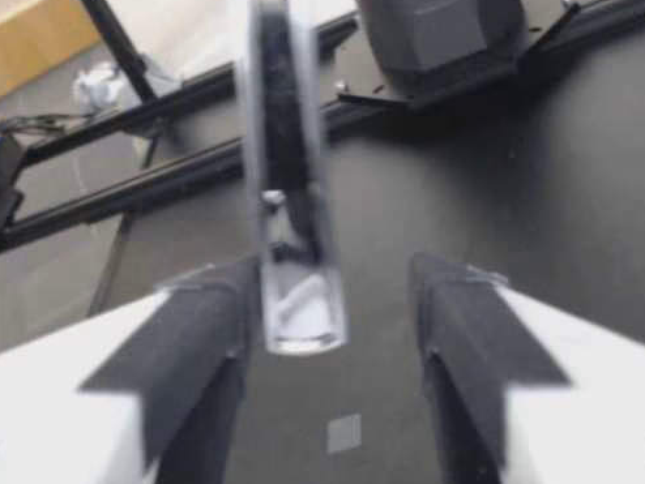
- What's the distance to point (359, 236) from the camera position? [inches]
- 23.3 in.
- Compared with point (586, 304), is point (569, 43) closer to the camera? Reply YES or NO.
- NO.
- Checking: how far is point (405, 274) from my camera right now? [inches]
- 21.1 in.
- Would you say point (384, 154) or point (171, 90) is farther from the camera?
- Point (171, 90).
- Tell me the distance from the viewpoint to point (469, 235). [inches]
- 21.3 in.
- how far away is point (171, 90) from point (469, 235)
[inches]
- 20.0 in.
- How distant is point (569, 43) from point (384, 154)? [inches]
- 7.0 in.
